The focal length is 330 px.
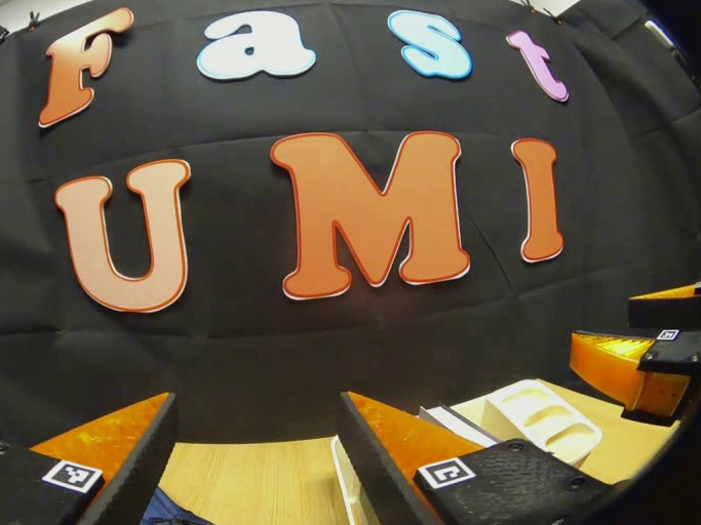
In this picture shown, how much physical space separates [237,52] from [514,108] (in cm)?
67.2

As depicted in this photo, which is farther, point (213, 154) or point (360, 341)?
point (360, 341)

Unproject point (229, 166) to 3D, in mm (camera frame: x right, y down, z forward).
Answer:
(-212, -199, 539)

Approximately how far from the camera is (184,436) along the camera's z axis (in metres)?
0.583

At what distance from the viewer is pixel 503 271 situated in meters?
0.680

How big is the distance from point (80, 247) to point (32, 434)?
56.1 cm

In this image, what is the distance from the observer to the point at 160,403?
0.111 m

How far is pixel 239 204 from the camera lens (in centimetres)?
54.6

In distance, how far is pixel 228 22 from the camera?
520mm

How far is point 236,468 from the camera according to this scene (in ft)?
1.732

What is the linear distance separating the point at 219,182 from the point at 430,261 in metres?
0.431

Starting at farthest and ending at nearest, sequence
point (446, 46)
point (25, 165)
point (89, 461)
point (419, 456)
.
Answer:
1. point (446, 46)
2. point (25, 165)
3. point (419, 456)
4. point (89, 461)

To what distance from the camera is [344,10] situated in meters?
0.585

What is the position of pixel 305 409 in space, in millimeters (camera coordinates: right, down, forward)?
(-74, 352, 628)

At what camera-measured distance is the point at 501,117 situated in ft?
2.159

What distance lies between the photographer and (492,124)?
0.649 metres

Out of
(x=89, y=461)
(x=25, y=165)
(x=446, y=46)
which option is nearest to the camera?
(x=89, y=461)

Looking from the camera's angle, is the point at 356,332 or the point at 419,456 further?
the point at 356,332

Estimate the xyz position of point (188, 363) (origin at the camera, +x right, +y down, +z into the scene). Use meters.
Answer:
(-0.303, 0.233, 0.558)

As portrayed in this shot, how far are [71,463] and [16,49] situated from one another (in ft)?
3.642

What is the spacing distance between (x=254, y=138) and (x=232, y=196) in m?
0.131

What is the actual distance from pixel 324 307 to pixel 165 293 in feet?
0.969

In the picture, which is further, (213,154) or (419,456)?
(213,154)
